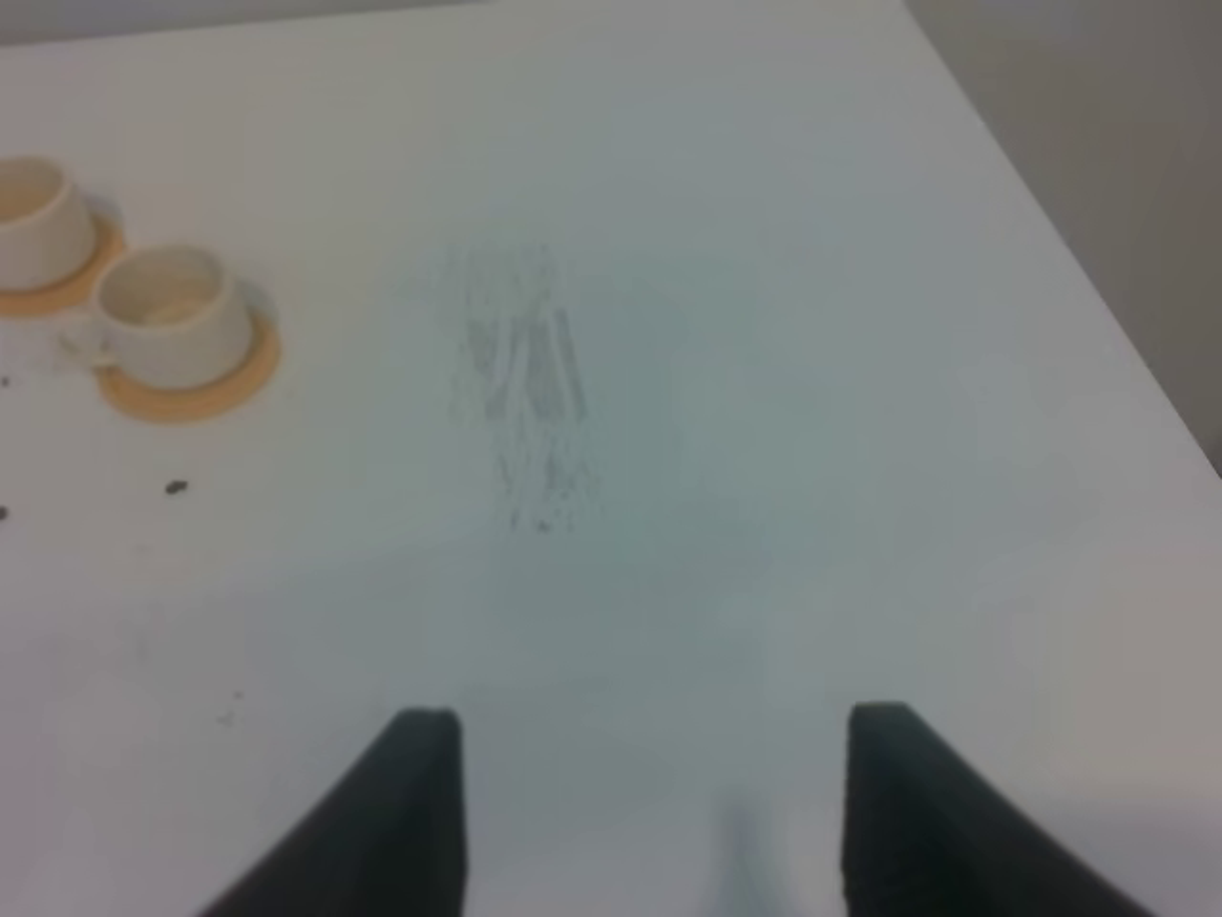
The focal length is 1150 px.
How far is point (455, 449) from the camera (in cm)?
46.8
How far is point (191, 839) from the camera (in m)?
0.107
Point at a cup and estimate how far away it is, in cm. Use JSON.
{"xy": [48, 237], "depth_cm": 49.7}
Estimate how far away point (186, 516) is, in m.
0.445
